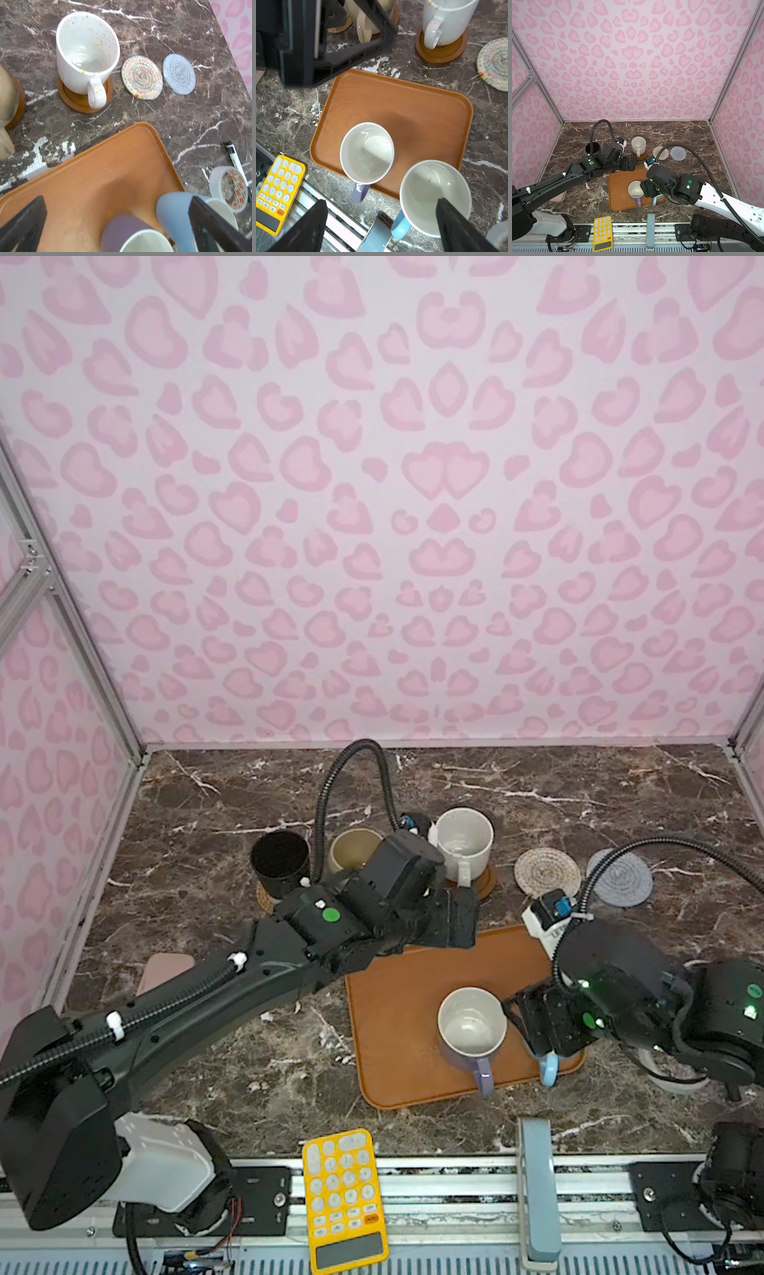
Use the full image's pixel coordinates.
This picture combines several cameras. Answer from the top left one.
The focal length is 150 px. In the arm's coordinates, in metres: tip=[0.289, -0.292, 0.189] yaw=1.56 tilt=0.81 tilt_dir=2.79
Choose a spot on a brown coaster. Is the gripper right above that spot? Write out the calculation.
Brown coaster: pixel (71, 101)
Spot straight below the gripper: (80, 182)
Error right in the picture ~ -0.027 m
Error up in the picture ~ 0.133 m
Picture right, in the arm's axes = (cos(yaw), sin(yaw)) = (cos(1.56), sin(1.56)) = (0.011, 1.000)
Picture up, in the arm's axes = (-sin(yaw), cos(yaw)) = (-1.000, 0.011)
Move = error right * picture right + error up * picture up = -0.027 * (0.011, 1.000) + 0.133 * (-1.000, 0.011) = (-0.133, -0.026) m
Goal = tip + move = (0.289, -0.292) + (-0.133, -0.026) = (0.156, -0.318) m
Length of the move = sqrt((-0.133)**2 + (-0.026)**2) = 0.136 m
Lined up (within 0.02 m)? 0.136 >= 0.02, so no
